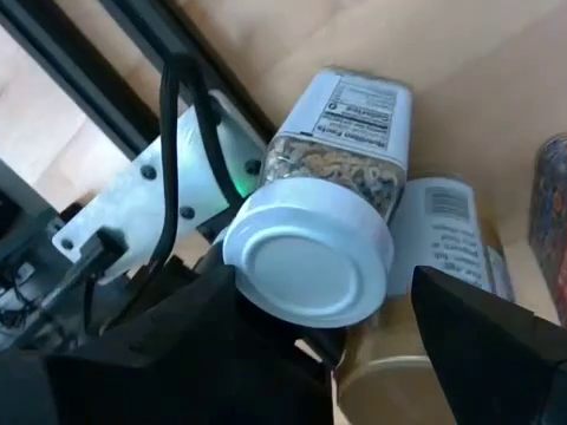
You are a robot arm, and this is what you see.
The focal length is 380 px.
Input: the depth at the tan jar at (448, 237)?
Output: 0.140 m.
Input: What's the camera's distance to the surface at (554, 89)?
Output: 0.156 m.
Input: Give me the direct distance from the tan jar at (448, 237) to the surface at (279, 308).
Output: 0.072 m.
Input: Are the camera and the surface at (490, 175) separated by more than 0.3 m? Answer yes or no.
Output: No.
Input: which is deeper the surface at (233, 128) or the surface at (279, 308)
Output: The surface at (233, 128).
